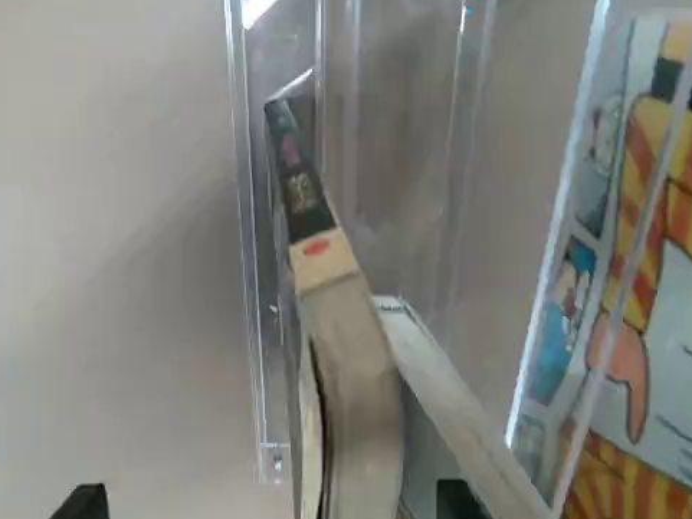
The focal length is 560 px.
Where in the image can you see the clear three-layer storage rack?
[259, 230]

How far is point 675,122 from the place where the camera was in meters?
0.109

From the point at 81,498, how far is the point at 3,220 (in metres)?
0.242

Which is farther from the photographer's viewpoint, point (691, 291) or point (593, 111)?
point (593, 111)

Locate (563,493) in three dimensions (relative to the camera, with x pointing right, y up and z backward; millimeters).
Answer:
(57, -62, -147)

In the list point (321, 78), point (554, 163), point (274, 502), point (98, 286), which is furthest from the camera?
point (274, 502)

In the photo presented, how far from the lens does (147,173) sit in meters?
0.301

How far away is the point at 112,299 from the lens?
0.333 meters

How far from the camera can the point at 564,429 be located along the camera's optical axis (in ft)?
0.478

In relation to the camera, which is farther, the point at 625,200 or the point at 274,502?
the point at 274,502

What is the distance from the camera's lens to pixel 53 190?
303mm

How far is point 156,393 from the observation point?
36.5 cm

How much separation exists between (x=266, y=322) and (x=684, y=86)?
27.0 cm

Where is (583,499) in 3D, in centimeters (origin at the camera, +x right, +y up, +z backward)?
(5.9, -6.0, -13.9)

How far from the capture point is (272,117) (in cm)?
25.6

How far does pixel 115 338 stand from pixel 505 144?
0.852 feet

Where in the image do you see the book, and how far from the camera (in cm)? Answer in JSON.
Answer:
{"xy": [335, 358], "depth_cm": 10.6}

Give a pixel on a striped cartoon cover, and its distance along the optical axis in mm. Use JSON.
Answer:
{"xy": [681, 304], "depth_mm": 110}

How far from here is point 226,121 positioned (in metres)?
0.291

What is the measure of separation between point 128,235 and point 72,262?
41 millimetres
